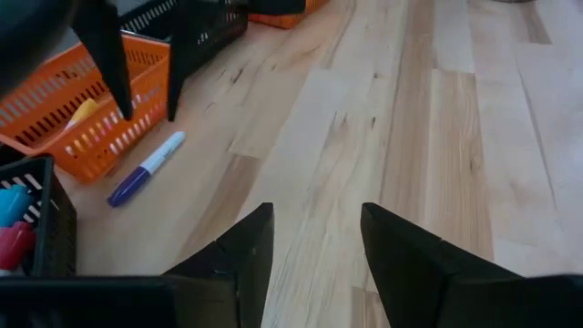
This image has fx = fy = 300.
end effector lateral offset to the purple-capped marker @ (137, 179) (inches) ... left 5
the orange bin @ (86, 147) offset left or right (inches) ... left 7
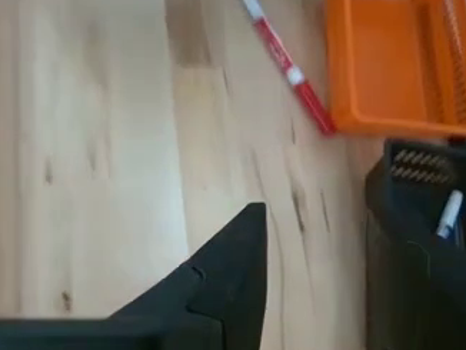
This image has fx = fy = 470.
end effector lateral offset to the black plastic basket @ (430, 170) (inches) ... right 4
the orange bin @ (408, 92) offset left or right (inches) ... right 4
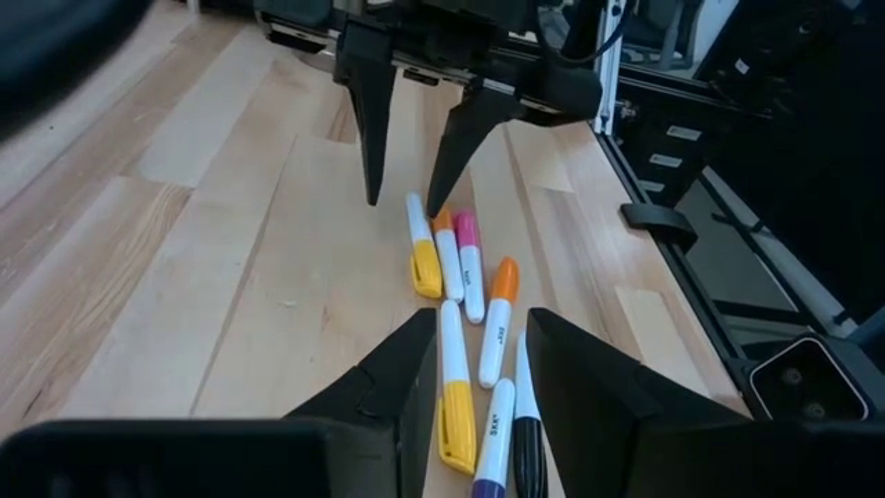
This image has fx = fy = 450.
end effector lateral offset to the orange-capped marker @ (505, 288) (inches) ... right 1
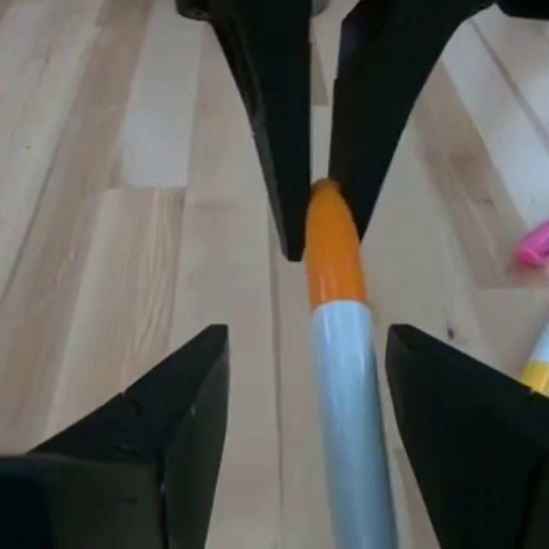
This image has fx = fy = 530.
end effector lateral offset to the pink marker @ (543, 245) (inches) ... right 5
